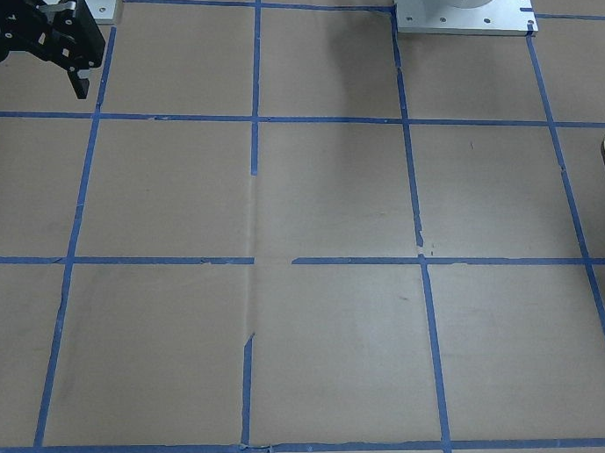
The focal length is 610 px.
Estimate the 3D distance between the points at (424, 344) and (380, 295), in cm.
8.5
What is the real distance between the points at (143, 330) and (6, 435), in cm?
19.3
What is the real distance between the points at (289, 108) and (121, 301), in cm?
39.0
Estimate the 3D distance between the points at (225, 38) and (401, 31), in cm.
31.0
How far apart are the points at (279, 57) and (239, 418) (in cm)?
57.2
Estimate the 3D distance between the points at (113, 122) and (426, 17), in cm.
56.5
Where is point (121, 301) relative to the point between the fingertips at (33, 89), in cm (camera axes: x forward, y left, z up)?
25.4, -0.7, -25.2
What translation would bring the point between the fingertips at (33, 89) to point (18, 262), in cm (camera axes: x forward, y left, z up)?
26.6, 13.7, -20.1
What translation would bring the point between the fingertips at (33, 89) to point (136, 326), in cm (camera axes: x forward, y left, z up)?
23.2, -3.3, -28.0
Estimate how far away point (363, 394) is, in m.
0.769
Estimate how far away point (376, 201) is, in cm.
90.7
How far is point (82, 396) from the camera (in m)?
0.754
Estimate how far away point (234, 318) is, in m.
0.814
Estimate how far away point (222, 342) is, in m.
0.796
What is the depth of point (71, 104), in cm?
96.6
